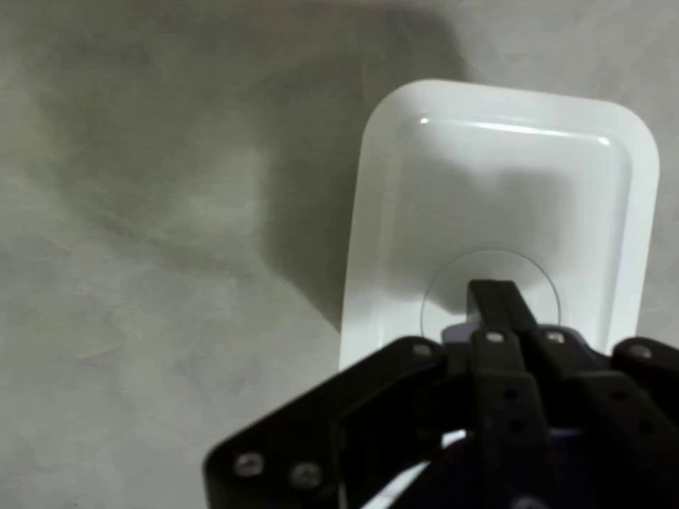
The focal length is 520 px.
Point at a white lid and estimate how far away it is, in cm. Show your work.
Position in the image: (498, 199)
Opposite edges: (351, 220), (648, 252)
Size in pixels = sqrt((648 - 351)^2 + (252 - 220)^2) = 299 px
Real size: about 10.5 cm
Depth = focal length * real size / size in pixels = 520 * 10.5 / 299 = 18.3 cm
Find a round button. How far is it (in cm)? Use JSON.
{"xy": [491, 266], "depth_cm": 18.2}
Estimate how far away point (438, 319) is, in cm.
18.5
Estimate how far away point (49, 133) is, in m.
0.32
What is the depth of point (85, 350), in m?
0.34
